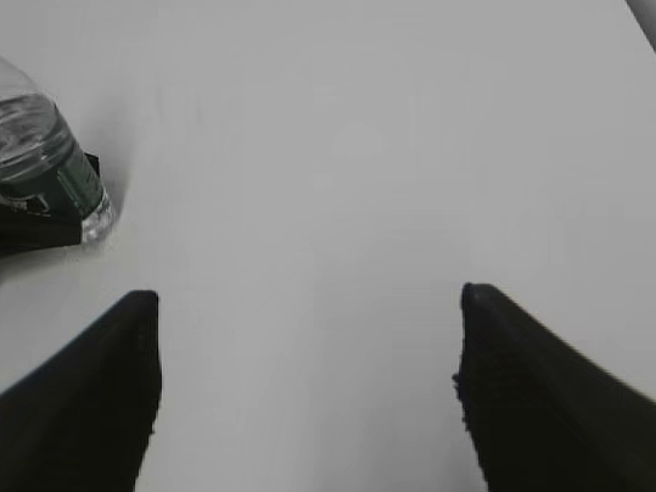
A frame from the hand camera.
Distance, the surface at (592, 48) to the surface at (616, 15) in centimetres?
About 6.0 centimetres
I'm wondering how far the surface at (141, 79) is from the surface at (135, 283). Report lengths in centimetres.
About 21.9 centimetres
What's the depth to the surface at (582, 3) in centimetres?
About 57.4 centimetres
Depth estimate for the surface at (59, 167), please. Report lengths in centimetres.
About 37.3 centimetres
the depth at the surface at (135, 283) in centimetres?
About 41.2 centimetres
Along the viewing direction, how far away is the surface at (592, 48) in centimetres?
About 53.3 centimetres
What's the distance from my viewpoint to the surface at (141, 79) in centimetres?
About 53.5 centimetres
